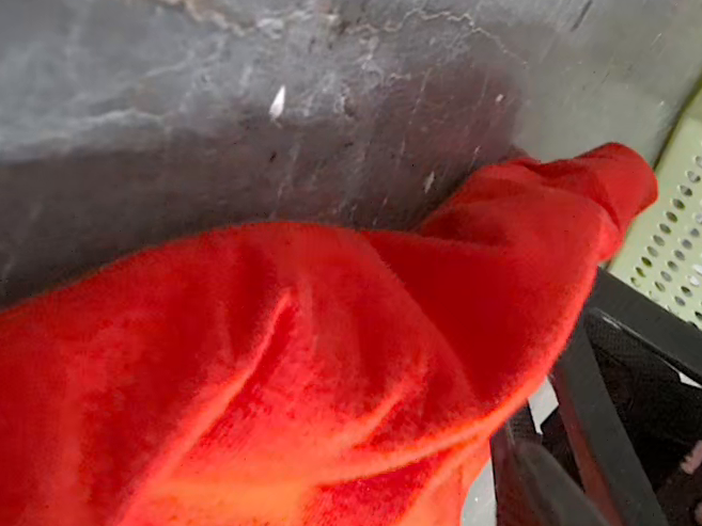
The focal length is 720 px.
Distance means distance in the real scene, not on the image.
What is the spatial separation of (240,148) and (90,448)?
40mm

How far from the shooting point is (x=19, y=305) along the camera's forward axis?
77mm

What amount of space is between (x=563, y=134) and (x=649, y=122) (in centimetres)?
16.2

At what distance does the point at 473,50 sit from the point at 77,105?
0.09m

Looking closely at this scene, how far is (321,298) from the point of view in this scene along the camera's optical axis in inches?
3.89

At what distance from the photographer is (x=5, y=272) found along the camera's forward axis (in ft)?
0.25

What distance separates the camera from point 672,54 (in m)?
0.33

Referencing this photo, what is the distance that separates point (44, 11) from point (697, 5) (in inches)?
12.66

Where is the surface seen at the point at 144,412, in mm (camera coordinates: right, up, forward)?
(-22, -14, 78)

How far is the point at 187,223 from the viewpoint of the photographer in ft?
0.32

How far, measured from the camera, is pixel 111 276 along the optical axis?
0.08 m

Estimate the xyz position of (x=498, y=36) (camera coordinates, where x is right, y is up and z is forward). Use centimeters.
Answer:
(3.1, 4.5, 14.8)

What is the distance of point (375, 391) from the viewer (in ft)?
0.34

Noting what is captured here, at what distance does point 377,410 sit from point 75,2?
0.07 meters

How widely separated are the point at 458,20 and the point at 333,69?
0.119 feet

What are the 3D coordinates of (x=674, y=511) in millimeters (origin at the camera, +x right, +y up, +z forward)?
(70, -48, 179)

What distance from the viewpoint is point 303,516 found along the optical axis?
0.412ft

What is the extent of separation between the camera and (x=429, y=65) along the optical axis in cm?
12.9

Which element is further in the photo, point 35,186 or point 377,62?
point 377,62
